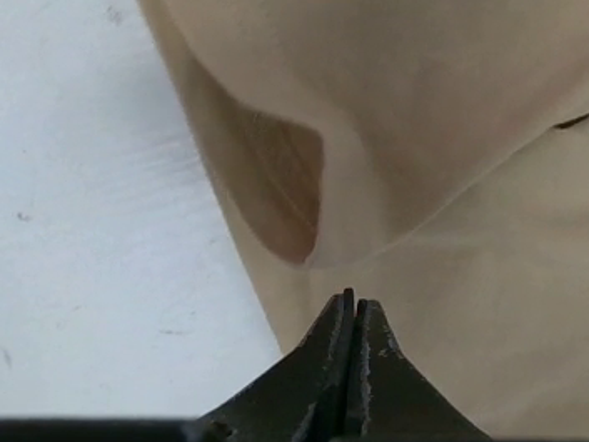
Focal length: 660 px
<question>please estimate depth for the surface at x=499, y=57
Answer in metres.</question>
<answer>0.169m.</answer>
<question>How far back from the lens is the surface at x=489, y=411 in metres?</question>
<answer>0.235m.</answer>
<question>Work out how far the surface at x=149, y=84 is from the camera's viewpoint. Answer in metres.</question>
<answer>0.182m.</answer>
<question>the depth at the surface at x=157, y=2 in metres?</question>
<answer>0.171m.</answer>
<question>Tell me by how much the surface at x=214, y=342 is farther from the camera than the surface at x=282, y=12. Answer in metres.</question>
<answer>0.056m.</answer>
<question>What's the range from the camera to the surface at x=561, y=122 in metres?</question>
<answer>0.181m.</answer>
